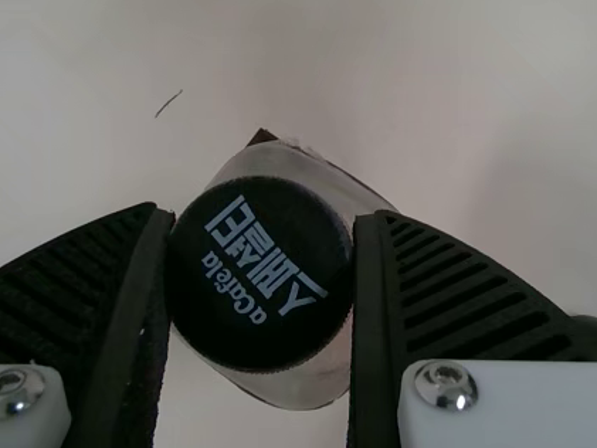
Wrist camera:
### How far are the surface at x=423, y=292 and the black cap located at x=258, y=274 from each other, in cm?
3.3 cm

### how much further back is the surface at x=326, y=57 compared to the surface at x=423, y=292
(in cm)
23.4 cm

### Please report the distance between the lens and the black cap located at x=258, y=274. (in cm)
11.3 cm

### how about the surface at x=193, y=71, is it farther than 50 cm from the camera
Reply YES or NO.
NO

### What distance separates the surface at x=31, y=82 from the camera, in cm?
34.5 cm

### how far away is the surface at x=16, y=125 from the camera in this shot
(in cm)
34.2 cm

